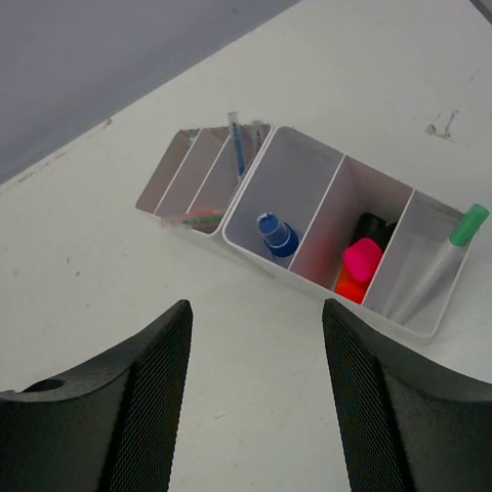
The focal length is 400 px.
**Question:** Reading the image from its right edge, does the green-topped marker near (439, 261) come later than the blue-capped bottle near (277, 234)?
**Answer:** No.

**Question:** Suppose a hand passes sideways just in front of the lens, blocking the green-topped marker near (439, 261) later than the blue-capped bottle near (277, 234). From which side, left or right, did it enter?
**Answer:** Left.

